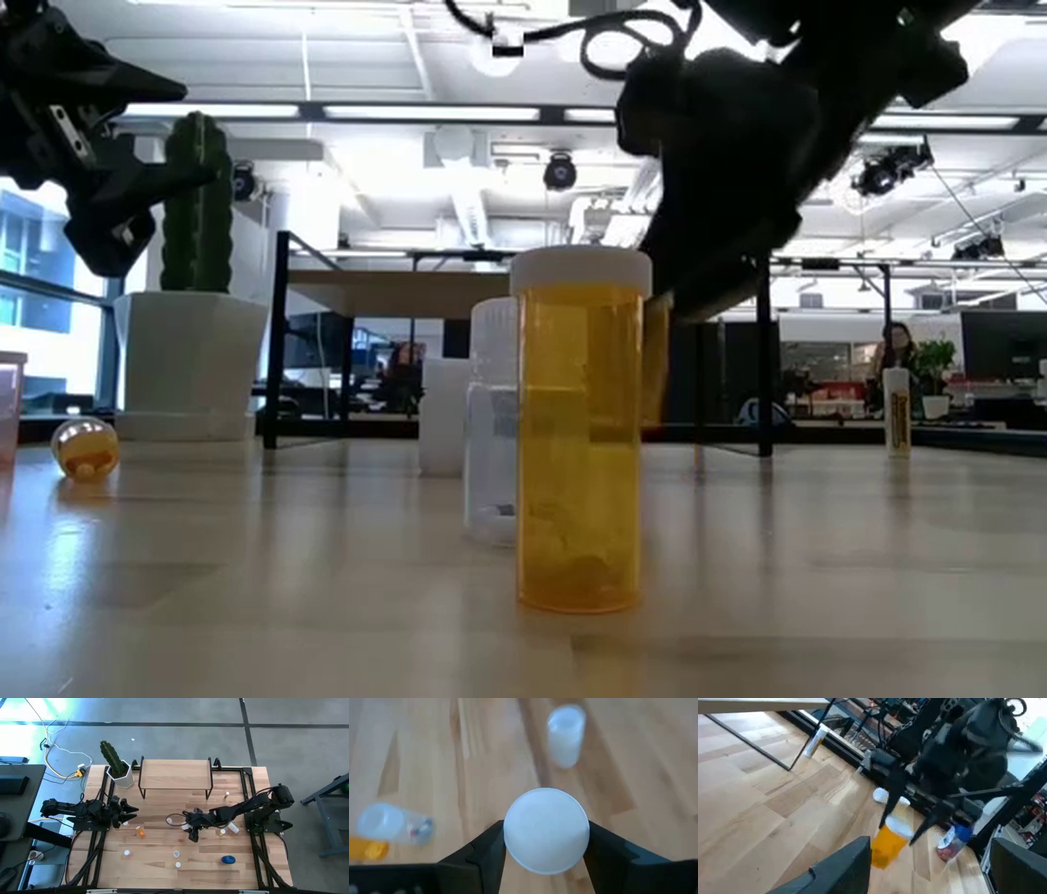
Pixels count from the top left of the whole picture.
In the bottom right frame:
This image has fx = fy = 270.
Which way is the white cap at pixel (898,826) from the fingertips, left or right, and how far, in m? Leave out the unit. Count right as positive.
-0.029
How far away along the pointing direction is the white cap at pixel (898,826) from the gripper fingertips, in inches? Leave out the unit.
9.6
